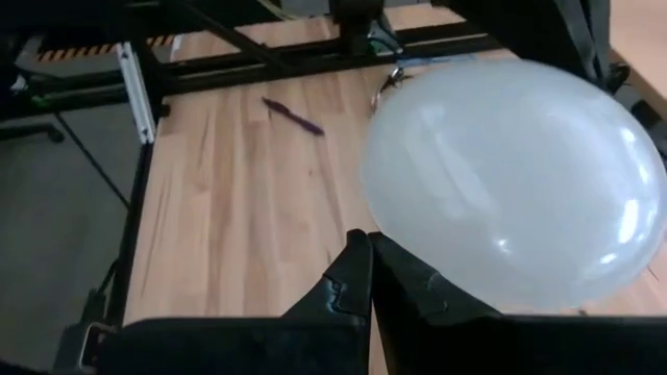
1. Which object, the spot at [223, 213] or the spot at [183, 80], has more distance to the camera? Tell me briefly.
Probably the spot at [183, 80].
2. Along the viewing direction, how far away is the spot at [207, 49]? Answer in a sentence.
It's about 65 centimetres away.
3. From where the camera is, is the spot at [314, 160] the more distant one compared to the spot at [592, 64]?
Yep
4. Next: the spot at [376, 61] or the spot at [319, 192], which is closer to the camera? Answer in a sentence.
That would be the spot at [319, 192].
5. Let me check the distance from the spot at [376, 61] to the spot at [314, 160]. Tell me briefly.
approx 24 centimetres
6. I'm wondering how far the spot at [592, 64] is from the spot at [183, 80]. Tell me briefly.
Somewhere around 61 centimetres.
